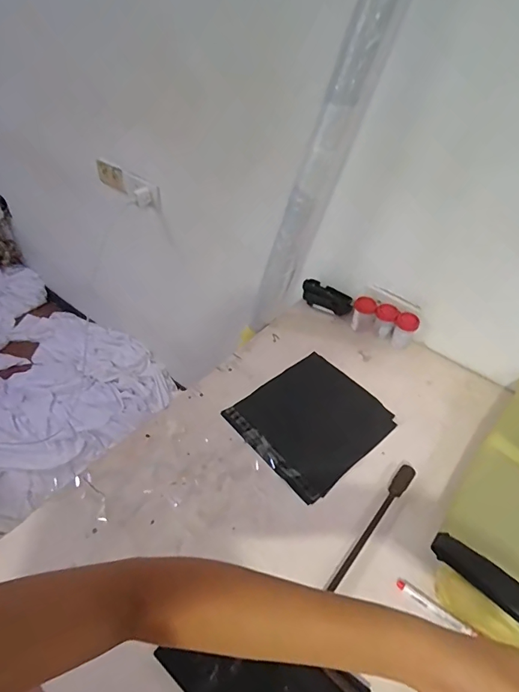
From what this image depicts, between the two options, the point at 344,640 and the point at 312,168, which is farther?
the point at 312,168

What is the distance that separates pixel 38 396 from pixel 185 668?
4.212 feet

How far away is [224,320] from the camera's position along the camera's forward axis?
1.987 m

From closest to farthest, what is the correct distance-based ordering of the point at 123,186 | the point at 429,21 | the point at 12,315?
the point at 429,21, the point at 123,186, the point at 12,315

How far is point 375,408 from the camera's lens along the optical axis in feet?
2.496

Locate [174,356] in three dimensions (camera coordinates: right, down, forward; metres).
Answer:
(-0.424, 0.052, 2.115)

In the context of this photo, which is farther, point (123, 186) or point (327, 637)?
point (123, 186)

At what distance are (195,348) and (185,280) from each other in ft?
1.405

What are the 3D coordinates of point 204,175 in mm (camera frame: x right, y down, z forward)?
(-150, -464, 1156)

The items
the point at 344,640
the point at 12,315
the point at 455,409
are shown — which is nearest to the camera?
the point at 344,640

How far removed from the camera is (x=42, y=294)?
2154 mm

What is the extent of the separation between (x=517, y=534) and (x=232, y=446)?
0.431m

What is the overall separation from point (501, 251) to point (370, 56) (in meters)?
0.370

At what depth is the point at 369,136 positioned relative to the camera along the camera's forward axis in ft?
2.404

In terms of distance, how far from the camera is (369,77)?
58.7 centimetres

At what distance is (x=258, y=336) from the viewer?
2.912ft

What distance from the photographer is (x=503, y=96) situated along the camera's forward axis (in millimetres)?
607

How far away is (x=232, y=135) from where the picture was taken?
3.517 ft

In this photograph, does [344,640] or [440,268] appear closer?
[344,640]

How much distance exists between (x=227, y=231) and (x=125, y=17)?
1.005 m

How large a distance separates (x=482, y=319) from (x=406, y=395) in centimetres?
19.5

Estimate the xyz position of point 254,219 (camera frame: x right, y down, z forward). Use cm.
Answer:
(-1.8, -44.5, 149.1)

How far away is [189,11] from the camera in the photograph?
66.3cm
